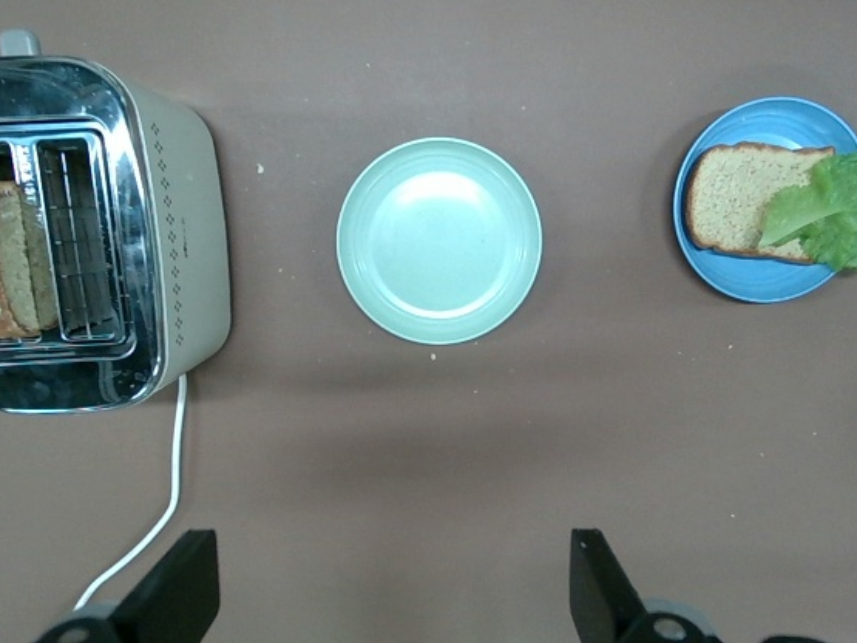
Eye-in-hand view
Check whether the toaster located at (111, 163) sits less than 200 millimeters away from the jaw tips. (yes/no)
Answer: No
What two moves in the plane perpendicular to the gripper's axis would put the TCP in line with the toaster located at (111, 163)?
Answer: Left by 210 millimeters, up by 145 millimeters
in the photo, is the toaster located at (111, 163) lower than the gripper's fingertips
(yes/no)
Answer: No
